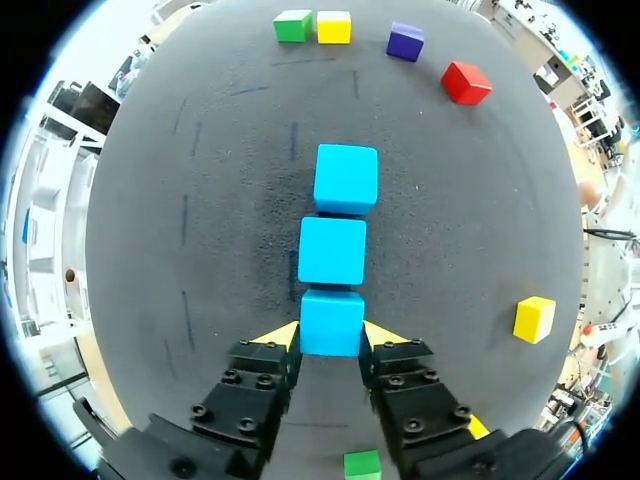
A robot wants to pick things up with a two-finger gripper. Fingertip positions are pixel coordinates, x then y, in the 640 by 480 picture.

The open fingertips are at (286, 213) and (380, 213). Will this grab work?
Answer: No

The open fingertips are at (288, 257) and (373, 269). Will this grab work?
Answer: Yes

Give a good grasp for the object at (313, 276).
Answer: [[284, 250], [379, 253]]

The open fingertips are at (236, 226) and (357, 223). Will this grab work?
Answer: No

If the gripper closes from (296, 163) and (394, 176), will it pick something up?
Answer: Yes

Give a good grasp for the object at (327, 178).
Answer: [[299, 186], [388, 190]]

